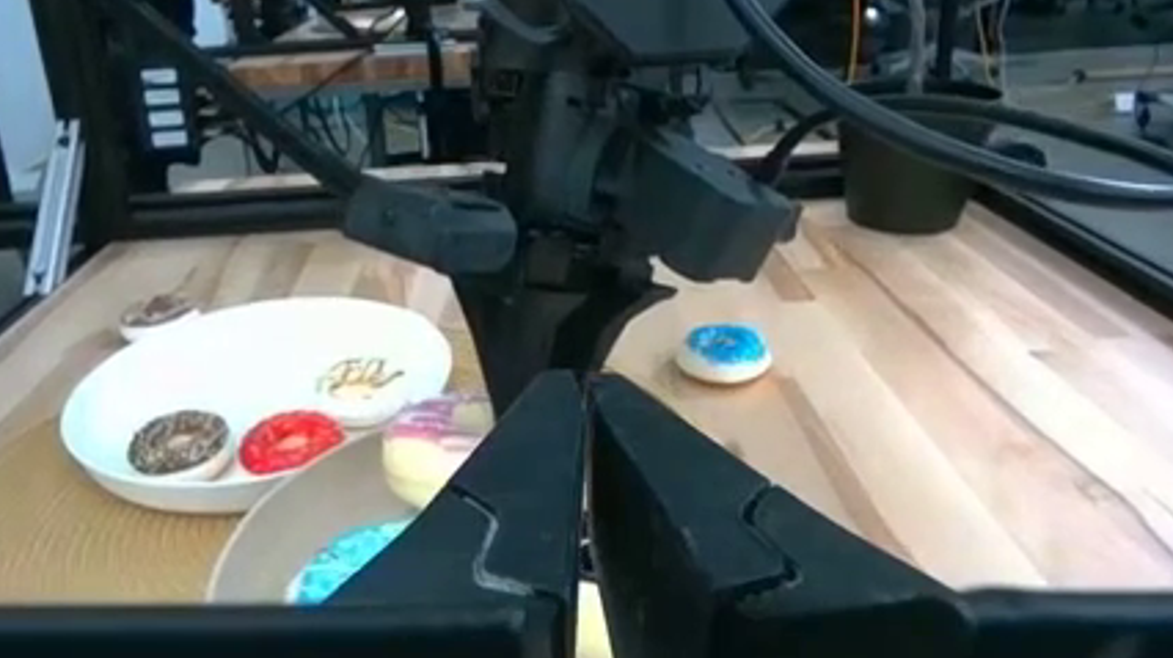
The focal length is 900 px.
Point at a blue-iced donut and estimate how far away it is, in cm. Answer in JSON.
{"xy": [725, 356], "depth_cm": 47.7}
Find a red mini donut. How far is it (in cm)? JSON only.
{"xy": [290, 436], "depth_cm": 41.0}
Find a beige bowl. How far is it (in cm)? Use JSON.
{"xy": [334, 496], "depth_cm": 36.1}
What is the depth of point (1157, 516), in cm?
35.3
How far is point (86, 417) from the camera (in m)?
0.43
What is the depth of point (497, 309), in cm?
33.5
